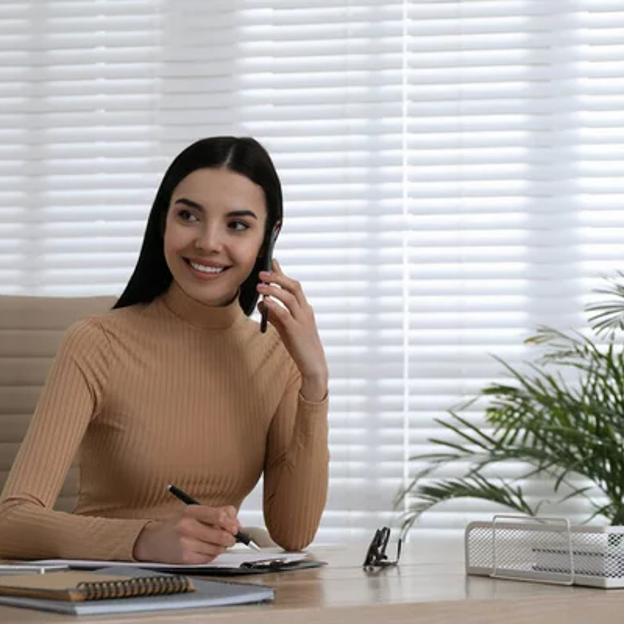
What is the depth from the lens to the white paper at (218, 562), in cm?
143.4
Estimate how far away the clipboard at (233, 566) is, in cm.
137.5
